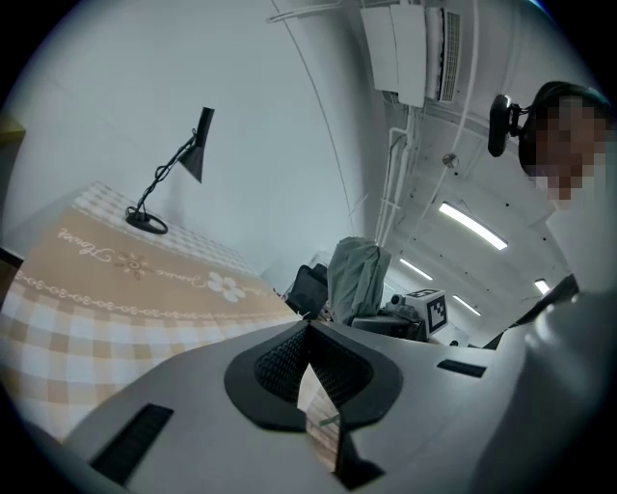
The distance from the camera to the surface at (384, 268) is 19 cm.
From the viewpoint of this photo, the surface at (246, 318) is 45 cm away.
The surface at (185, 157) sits 39 cm from the camera.
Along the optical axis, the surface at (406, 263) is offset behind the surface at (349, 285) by 307 cm.
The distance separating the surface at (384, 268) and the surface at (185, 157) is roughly 68 cm.
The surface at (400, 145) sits 111 cm from the camera.
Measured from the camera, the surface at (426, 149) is 124 cm away.
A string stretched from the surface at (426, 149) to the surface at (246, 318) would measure 228 cm.
